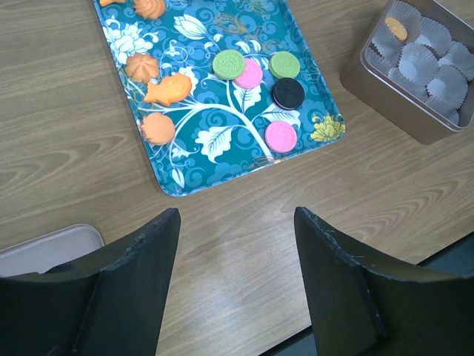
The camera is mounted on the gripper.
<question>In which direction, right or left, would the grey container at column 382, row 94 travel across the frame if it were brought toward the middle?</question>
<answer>Left.</answer>
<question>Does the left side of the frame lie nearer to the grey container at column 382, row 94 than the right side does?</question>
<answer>No.</answer>
